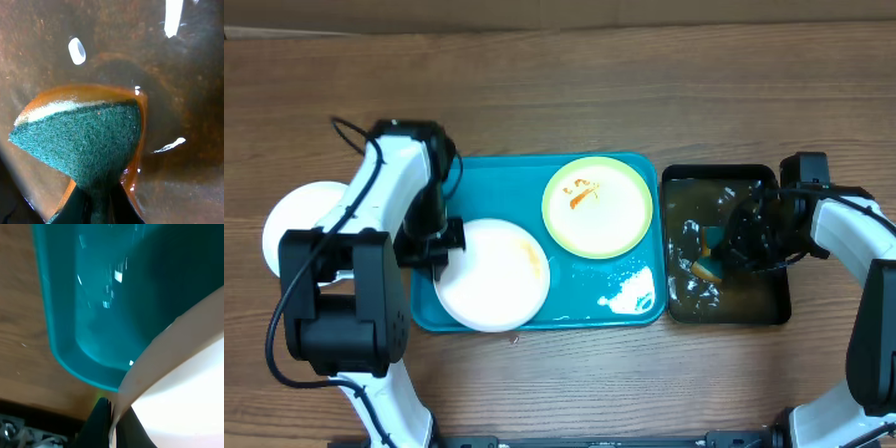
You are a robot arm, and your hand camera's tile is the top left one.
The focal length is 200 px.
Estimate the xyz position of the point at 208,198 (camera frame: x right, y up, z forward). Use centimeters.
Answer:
(4.2, -3.8, 9.1)

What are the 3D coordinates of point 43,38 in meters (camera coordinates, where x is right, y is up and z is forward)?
(-0.029, 0.031, 0.083)

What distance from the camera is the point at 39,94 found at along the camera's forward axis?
9.7cm

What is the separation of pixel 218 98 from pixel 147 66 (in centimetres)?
2.6

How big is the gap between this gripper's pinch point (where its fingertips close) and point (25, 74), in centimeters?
6.4

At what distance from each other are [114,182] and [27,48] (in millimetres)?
70

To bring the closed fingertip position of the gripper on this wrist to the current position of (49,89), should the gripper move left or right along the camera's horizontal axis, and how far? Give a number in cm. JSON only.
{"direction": "left", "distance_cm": 2.3}

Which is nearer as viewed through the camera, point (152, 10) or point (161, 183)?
point (152, 10)

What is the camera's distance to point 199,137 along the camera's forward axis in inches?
3.08

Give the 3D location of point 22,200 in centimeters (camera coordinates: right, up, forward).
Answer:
(-6.8, -6.8, 15.0)

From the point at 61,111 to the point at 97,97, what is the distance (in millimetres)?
15

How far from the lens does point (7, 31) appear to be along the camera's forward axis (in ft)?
0.290

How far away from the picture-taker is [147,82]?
0.246 ft

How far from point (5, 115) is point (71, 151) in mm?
67

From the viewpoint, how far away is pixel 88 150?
0.078 metres

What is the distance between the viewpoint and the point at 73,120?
0.246ft

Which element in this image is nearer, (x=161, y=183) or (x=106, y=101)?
(x=106, y=101)

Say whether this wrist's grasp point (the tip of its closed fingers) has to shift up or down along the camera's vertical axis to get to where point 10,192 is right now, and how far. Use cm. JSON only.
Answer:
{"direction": "down", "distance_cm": 2.5}

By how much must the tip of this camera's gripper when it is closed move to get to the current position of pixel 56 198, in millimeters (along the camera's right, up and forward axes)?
(-33, -26, 45)

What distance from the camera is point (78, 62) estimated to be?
0.082 meters

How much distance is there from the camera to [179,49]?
0.065 metres

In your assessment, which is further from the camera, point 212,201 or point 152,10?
point 212,201

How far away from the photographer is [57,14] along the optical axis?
75mm

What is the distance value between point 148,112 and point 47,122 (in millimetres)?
40

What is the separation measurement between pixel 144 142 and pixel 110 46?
4.3cm
